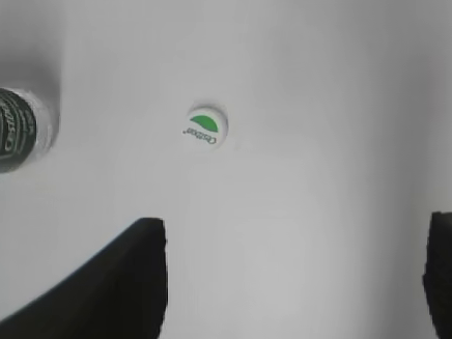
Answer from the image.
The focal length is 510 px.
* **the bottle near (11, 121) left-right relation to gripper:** left
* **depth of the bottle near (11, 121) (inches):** 12.2
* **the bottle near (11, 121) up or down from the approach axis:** down
